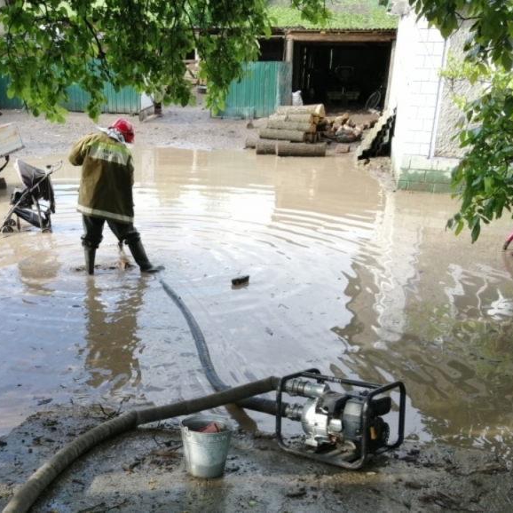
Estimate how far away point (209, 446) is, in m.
3.521
